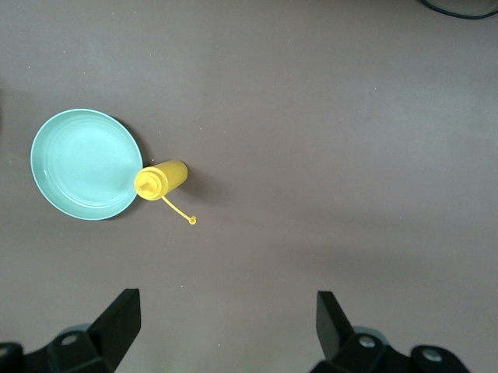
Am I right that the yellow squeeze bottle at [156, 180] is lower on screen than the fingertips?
No.

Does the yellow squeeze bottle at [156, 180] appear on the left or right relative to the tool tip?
Horizontally, the yellow squeeze bottle at [156, 180] is offset from the gripper to the left.

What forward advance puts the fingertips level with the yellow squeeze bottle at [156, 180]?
Depth-wise, along the approach, the yellow squeeze bottle at [156, 180] lies in front of the fingers by 0.251 m.

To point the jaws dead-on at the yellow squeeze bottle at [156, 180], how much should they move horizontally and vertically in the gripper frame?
The alignment correction needed for the yellow squeeze bottle at [156, 180] in the end effector's frame is 0.114 m to the left and 0.041 m up.

